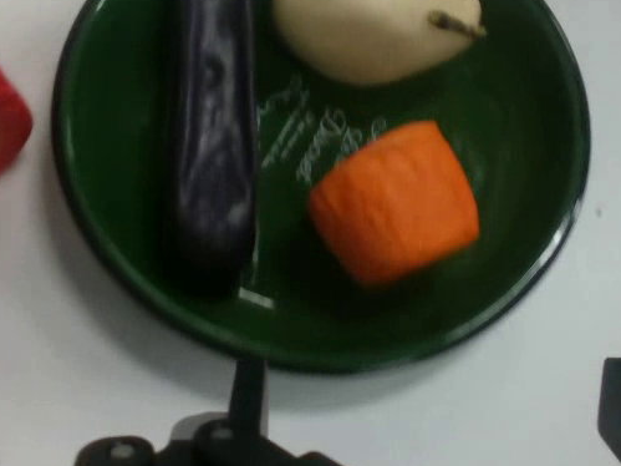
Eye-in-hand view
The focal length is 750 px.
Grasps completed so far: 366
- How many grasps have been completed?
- 366 grasps have been completed.
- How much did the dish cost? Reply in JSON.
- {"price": null, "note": "can't tell from the photo"}
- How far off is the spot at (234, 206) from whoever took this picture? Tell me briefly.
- Depth: 11 inches.
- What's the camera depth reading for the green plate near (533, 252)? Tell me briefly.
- Close to 12 inches.
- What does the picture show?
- A green dish on a white surface holds a long dark purple item like an eggplant, a chunky orange piece like a carrot, and a pale pear-like fruit, with black gripper parts at the bottom and right edges and something red at the left.
